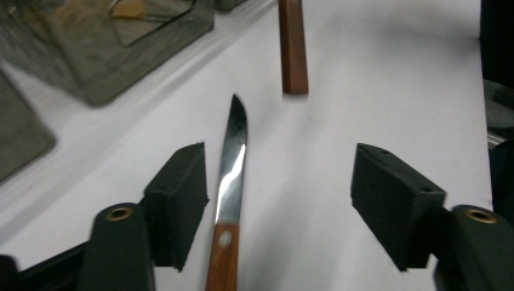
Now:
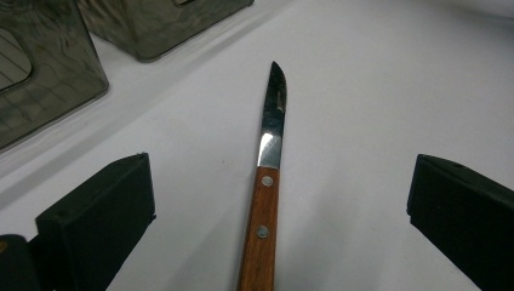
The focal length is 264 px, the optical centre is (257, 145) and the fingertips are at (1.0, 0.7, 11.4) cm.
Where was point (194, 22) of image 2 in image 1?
[148, 57]
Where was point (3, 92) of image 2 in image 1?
out of view
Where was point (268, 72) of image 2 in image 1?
[229, 105]
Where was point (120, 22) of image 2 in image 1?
[63, 68]
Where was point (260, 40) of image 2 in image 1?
[221, 69]
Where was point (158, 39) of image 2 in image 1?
[109, 81]
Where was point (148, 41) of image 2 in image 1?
[97, 85]
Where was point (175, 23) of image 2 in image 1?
[125, 63]
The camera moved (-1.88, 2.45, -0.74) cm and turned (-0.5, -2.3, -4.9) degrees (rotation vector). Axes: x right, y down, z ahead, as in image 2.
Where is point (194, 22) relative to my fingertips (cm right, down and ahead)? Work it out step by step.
Same point in image 1: (148, 57)
Lens distortion: small
Corrected for the turn = (148, 57) rotated by (0.5, 2.3, 4.9) degrees = (168, 47)
Parallax in x = 168 - 194 = -26 px
Pixels from centre = 168 - 257 = -89 px
Depth = (focal length · move right - pixels from centre · move ahead) / parallax = (264 · (-1.88) - (-89) · (-0.74)) / (-26) = (-496.32 - 65.86) / (-26) = -562.18 / (-26) = 21.6 cm
Right of the camera = (x - centre x) · depth / focal length = (194 - 257) · 21.6 / 264 = -5.2 cm
Down from the camera = (y - centre y) · depth / focal length = (22 - 145) · 21.6 / 264 = -10.1 cm
From the fingertips = (right, down, depth) - fingertips = (-5.2, -10.1, 21.6) - (1.0, 0.7, 11.4) = (-6.2, -10.8, 10.2) cm
Would the fingertips close on that exact spot? no
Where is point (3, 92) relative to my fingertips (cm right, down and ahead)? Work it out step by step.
Same point in image 1: out of view, so can't triangulate
Depth by eye ≈ 12.7 cm
Right of the camera = (x - centre x) · depth / focal length = (3 - 257) · 12.7 / 264 = -12.2 cm
Down from the camera = (y - centre y) · depth / focal length = (92 - 145) · 12.7 / 264 = -2.5 cm
From the fingertips = (right, down, depth) - fingertips = (-12.2, -2.5, 12.7) - (1.0, 0.7, 11.4) = (-13.2, -3.2, 1.3) cm
Would the fingertips close on that exact spot? no
